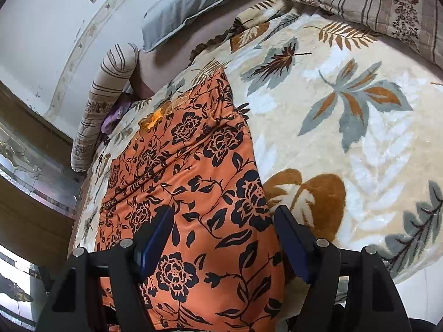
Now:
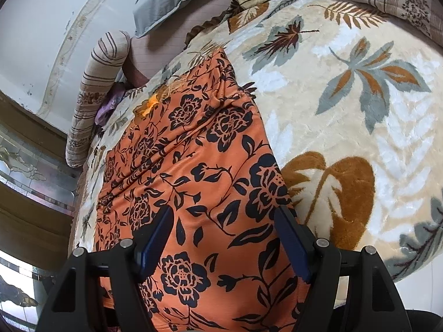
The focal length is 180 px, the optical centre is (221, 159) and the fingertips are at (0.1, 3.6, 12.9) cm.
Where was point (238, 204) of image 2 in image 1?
[225, 212]
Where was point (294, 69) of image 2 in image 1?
[284, 92]
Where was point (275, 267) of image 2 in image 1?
[253, 266]
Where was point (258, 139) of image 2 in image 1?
[245, 156]
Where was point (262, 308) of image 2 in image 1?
[241, 303]
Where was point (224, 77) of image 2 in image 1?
[221, 97]
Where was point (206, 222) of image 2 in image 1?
[198, 226]
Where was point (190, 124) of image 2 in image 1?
[189, 140]
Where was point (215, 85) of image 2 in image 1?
[213, 106]
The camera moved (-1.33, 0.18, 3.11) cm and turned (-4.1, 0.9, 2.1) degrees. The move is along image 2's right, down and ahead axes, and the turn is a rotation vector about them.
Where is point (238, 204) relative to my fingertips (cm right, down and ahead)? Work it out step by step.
Same point in image 1: (225, 212)
Lens distortion: small
Without the rotation = (225, 212) rotated by (4.1, -0.9, -2.1) degrees = (224, 198)
Parallax in x = 224 - 238 = -14 px
Pixels from centre = 224 - 221 = 3 px
Depth = (focal length × move right - pixels from centre × move ahead) / parallax = (180 × (-1.33) - 3 × 3.11) / (-14) = (-239.4 - 9.33) / (-14) = -248.73 / (-14) = 17.8 cm
Right of the camera ≈ 1.7 cm
Down from the camera ≈ 4.6 cm
From the fingertips = (right, down, depth) - fingertips = (1.7, 4.6, 17.8) - (0.1, 3.6, 12.9) = (1.6, 1.0, 4.9) cm
Is that point where the fingertips would close? no
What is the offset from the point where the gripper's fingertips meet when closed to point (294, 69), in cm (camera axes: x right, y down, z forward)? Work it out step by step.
Same point in image 1: (284, 92)
Lens distortion: too large to triangulate
Depth ≈ 21.6 cm
Right of the camera ≈ 10.2 cm
Down from the camera ≈ -12.7 cm
From the fingertips = (right, down, depth) - fingertips = (10.2, -12.7, 21.6) - (0.1, 3.6, 12.9) = (10.1, -16.3, 8.7) cm
Is that point where the fingertips would close? no
